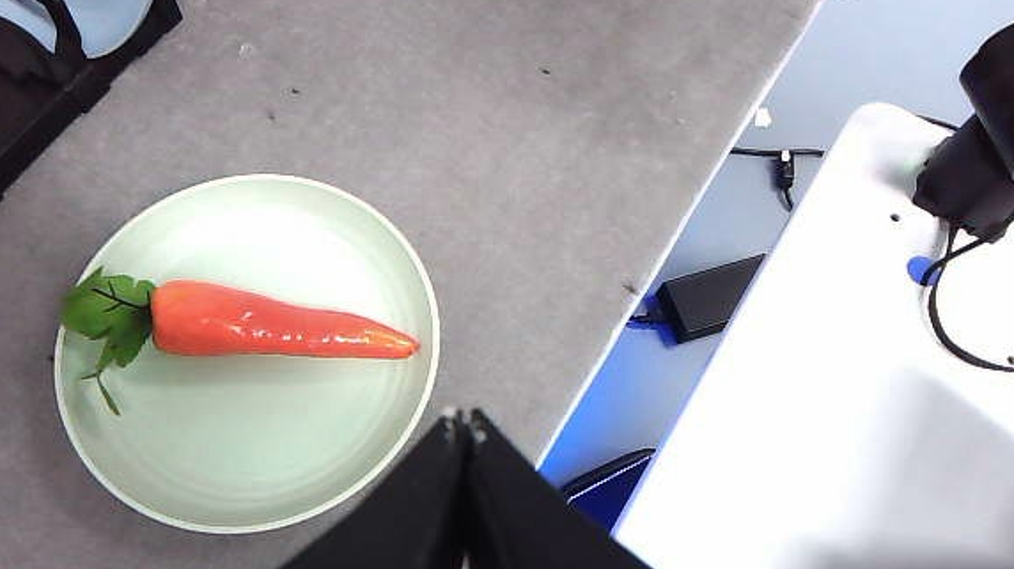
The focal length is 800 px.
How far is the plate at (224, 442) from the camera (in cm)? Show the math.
Physical size ~ 19.8 cm
Edges: (247, 176), (247, 530)
Size in the image = 530 - 176 = 354 px
Depth = focal length * physical size / size in the image = 800 * 19.8 / 354 = 44.7 cm
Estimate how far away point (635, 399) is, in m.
1.292
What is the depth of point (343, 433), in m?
0.434
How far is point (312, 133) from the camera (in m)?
0.511
